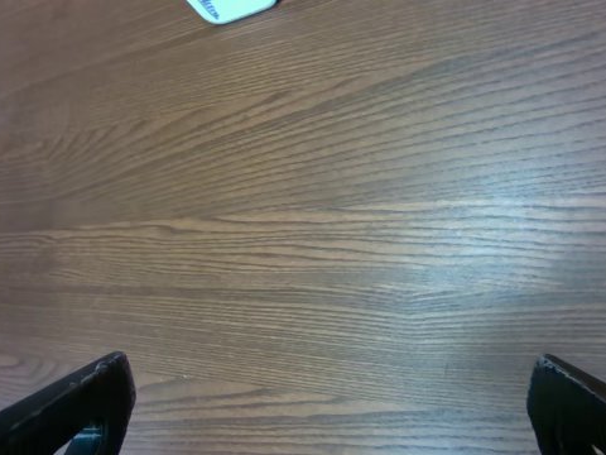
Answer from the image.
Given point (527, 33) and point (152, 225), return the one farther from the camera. I think point (152, 225).
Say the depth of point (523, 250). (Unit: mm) Roughly 296 millimeters from the viewpoint.
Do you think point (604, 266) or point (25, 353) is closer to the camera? point (604, 266)
